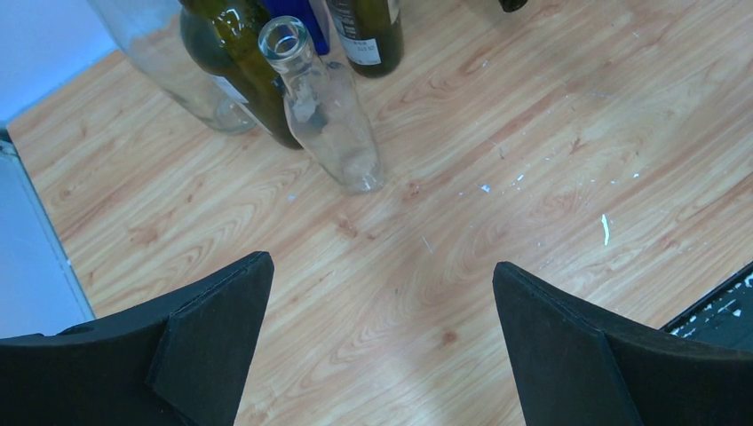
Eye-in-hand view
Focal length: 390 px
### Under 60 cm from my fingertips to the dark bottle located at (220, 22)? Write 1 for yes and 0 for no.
1

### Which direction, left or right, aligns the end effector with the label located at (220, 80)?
Left.

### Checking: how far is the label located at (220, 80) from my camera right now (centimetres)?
32.0 cm.

